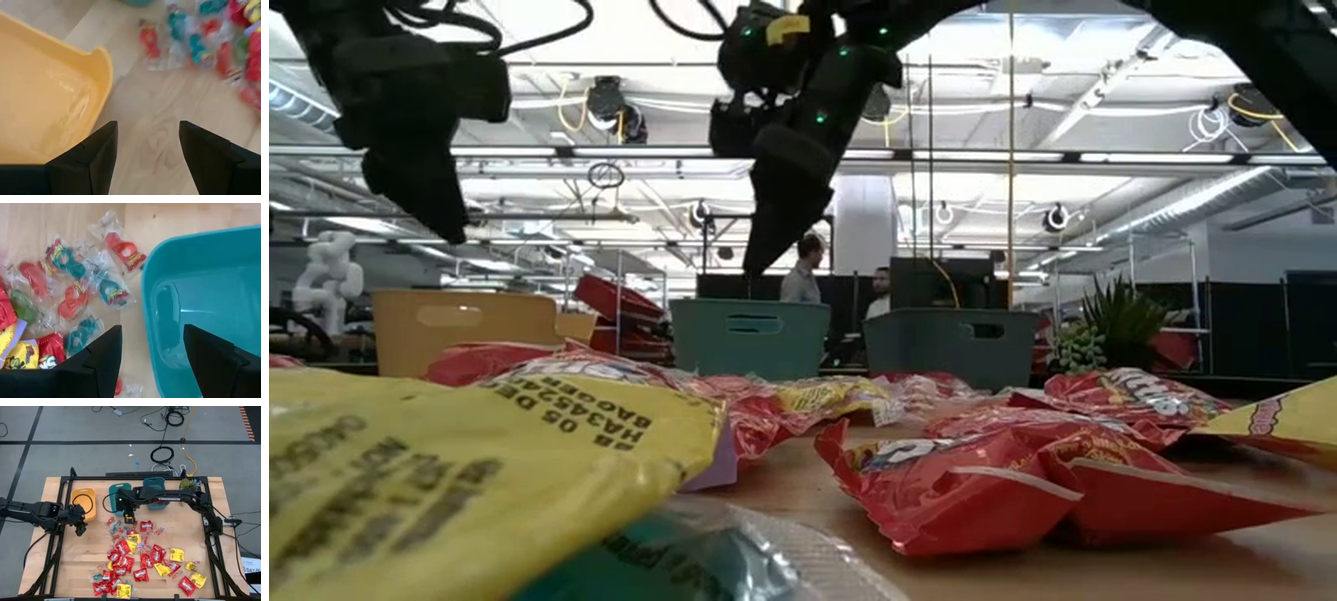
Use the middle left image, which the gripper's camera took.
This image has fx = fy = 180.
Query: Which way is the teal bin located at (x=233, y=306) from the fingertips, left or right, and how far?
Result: Probably 11.4 cm right.
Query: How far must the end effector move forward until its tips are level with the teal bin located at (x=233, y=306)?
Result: It's 11.0 cm.
